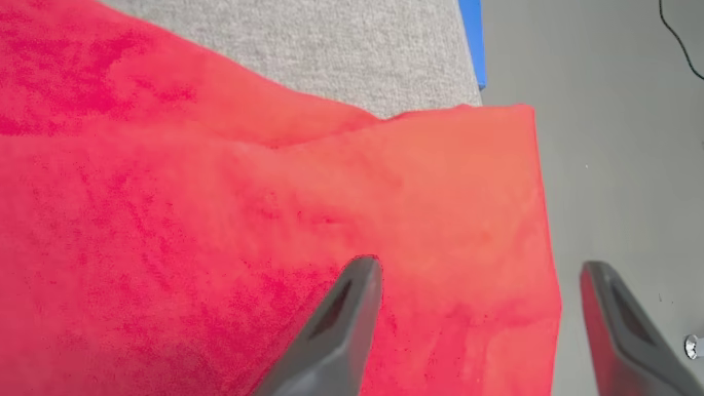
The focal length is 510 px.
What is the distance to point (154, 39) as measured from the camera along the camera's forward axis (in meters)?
0.140

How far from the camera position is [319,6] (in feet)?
0.618

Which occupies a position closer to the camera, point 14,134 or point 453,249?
point 14,134

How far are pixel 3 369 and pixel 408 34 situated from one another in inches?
6.55

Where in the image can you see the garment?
(112,268)

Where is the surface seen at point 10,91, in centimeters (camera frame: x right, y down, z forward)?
(-7.6, -2.4, 13.1)

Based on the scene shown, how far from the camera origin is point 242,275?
5.69 inches

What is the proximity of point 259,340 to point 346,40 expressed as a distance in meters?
0.110

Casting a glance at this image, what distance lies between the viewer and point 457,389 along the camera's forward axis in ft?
0.537

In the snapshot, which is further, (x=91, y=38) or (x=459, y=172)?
(x=459, y=172)

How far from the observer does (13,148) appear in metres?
0.133

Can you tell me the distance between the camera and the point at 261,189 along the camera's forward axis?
0.148 metres

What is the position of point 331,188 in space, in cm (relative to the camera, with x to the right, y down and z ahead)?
(-0.6, -0.3, 15.7)

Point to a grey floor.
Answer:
(676,114)

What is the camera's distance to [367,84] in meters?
0.190

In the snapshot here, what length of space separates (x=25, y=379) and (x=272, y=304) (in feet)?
0.182

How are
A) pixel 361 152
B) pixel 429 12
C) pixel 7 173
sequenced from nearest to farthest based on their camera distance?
pixel 7 173
pixel 361 152
pixel 429 12

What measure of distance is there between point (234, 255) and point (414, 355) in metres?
0.064

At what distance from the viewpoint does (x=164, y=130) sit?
14.6 centimetres
